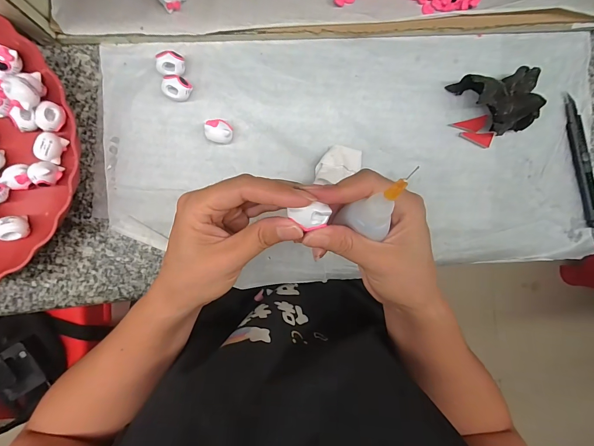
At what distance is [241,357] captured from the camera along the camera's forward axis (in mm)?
227

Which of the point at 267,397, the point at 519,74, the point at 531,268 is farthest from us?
the point at 531,268

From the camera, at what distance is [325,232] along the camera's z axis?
192 millimetres

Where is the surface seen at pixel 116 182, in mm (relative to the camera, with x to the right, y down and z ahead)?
(-173, -39, 307)

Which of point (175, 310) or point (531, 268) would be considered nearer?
point (175, 310)

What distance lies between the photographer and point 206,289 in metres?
0.199

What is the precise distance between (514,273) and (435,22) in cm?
121.0

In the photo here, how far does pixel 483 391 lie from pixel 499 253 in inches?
5.89

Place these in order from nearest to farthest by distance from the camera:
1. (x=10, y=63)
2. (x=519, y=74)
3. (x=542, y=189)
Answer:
(x=10, y=63) < (x=519, y=74) < (x=542, y=189)

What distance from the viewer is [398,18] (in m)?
0.316

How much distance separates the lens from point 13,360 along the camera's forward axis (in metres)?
0.523

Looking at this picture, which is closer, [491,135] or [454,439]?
[454,439]

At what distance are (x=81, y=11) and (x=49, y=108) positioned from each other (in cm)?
9.0

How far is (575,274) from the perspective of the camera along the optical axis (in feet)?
3.786

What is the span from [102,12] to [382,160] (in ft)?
0.967

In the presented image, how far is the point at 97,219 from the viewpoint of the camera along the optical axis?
12.34 inches

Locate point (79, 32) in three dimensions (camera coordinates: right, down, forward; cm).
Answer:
(-19.3, -16.9, 28.3)

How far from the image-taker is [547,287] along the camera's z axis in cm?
125.1

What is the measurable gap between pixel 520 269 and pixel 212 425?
1372 millimetres

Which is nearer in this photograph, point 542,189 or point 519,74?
point 519,74

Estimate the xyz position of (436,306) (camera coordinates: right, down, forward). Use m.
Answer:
(0.096, 0.058, 0.225)

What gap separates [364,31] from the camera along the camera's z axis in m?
0.314

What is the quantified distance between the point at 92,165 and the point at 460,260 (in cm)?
39.4
